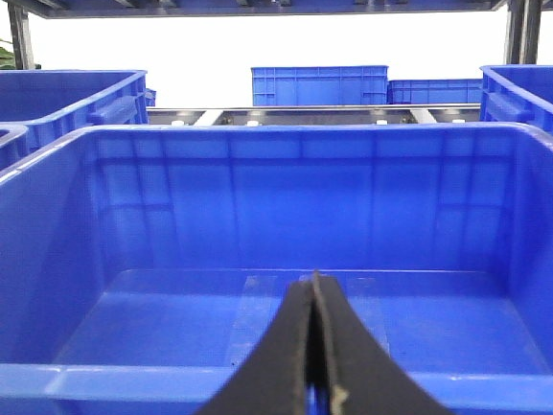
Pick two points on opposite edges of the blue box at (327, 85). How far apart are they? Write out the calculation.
Physical size: about 42.0 cm
Endpoints: (253, 86), (386, 85)
Size in pixels = sqrt((386 - 253)^2 + (86 - 85)^2) = 133 px
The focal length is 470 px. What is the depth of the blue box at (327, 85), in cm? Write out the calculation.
Depth = focal length * physical size / size in pixels = 470 * 42.0 / 133 = 148.4 cm
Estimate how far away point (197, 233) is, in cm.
49.5
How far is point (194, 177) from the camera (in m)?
0.469
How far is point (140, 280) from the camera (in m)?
0.495
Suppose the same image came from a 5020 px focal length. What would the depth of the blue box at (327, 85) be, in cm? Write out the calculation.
Depth = focal length * physical size / size in pixels = 5020 * 42.0 / 133 = 1585.3 cm
